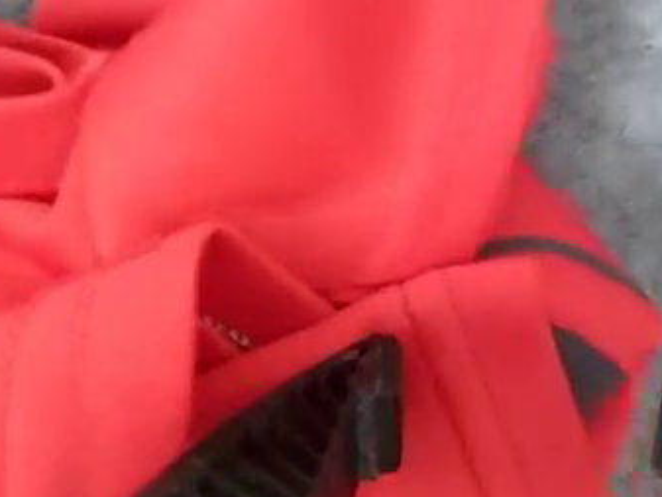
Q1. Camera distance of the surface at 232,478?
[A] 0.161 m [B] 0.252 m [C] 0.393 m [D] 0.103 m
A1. D

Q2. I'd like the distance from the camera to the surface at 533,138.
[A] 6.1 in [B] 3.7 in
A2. A

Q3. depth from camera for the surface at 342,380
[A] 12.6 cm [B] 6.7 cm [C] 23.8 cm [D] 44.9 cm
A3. A

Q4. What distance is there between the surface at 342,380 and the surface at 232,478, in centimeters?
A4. 2.7 cm.

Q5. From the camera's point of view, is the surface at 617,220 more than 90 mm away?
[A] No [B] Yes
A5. B

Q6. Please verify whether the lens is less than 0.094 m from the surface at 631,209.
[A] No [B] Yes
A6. A

